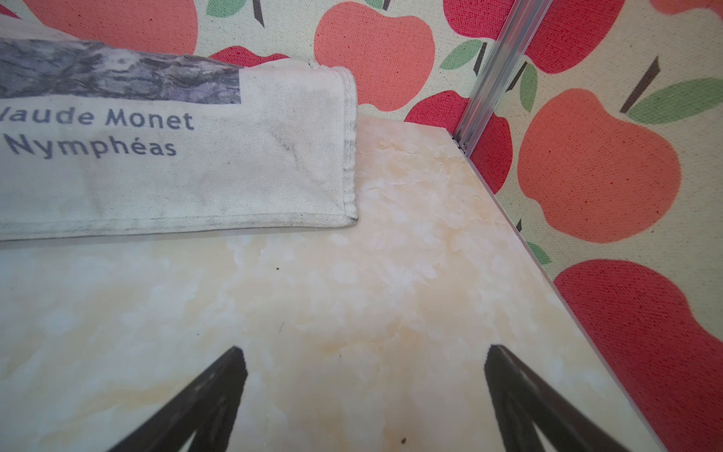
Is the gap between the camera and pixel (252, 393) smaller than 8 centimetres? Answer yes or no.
no
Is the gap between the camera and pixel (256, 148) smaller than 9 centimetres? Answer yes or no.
no
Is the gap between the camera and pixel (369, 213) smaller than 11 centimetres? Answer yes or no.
no
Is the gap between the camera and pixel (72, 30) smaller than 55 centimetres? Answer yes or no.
yes
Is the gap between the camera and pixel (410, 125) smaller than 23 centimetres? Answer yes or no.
no
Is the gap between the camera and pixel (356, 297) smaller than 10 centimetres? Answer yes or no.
no
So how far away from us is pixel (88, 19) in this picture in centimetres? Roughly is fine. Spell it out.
thirty-two centimetres
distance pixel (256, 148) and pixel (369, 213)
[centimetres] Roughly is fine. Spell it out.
twelve centimetres
